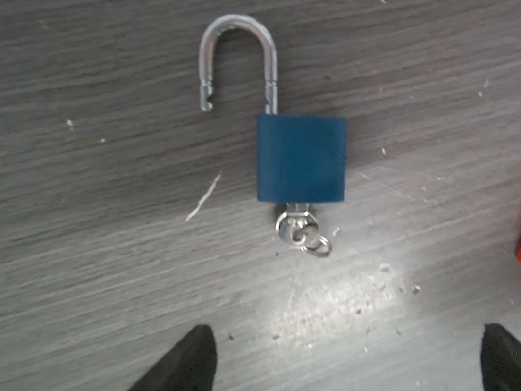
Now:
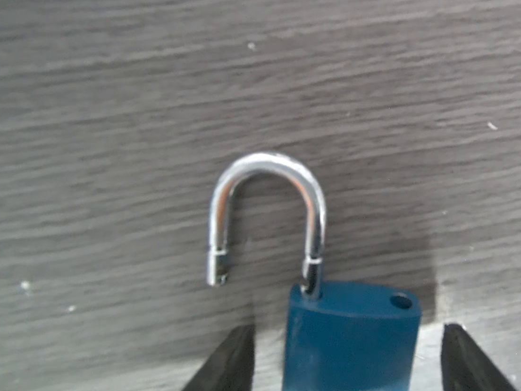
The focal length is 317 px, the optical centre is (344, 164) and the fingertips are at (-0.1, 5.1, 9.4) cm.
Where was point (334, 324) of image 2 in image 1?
[289, 123]
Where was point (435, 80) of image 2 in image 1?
out of view
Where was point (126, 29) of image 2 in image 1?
out of view
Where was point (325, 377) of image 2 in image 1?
[285, 162]
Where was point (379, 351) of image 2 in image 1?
[320, 142]
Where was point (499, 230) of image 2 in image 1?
[398, 75]
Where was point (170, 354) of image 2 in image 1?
[176, 175]
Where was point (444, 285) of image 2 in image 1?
[365, 117]
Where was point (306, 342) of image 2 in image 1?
[269, 138]
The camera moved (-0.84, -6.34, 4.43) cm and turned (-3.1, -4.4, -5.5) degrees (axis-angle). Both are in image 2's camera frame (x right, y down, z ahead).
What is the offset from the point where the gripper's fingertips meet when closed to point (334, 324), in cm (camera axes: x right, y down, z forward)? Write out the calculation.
Match in image 1: (289, 123)
Lens distortion: small
With the camera's turn undone = (289, 123) rotated by (3.1, 4.4, 5.5) degrees = (318, 102)
Shift in y = 102 - 324 = -222 px
Pixels from centre = 102 - 164 = -62 px
Depth = (focal length × move down - pixels from centre × move ahead) / shift = (317 × (-6.34) - (-62) × 4.43) / (-222) = (-2009.78 - (-274.66)) / (-222) = -1735.12 / (-222) = 7.8 cm
Right of the camera ≈ -0.2 cm
Down from the camera ≈ 3.7 cm
From the fingertips = (right, down, depth) - fingertips = (-0.2, 3.7, 7.8) - (-0.1, 5.1, 9.4) = (-0.1, -1.4, -1.6) cm
Between the fingers? no
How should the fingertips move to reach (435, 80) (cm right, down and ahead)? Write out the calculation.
Match in image 1: out of view, so can't triangulate
Depth by eye ≈ 8.8 cm
Right of the camera = (x - centre x) × depth / focal length = (435 - 344) × 8.8 / 317 = 2.5 cm
Down from the camera = (y - centre y) × depth / focal length = (80 - 164) × 8.8 / 317 = -2.3 cm
From the fingertips = (right, down, depth) - fingertips = (2.5, -2.3, 8.8) - (-0.1, 5.1, 9.4) = (2.6, -7.4, -0.6) cm
Between the fingers? no
